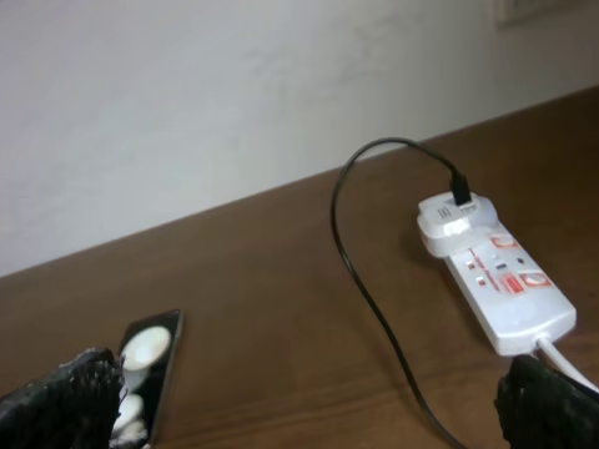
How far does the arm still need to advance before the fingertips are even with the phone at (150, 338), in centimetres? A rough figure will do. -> approx. 28 centimetres
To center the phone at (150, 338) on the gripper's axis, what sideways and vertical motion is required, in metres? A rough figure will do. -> left 0.18 metres, down 0.23 metres
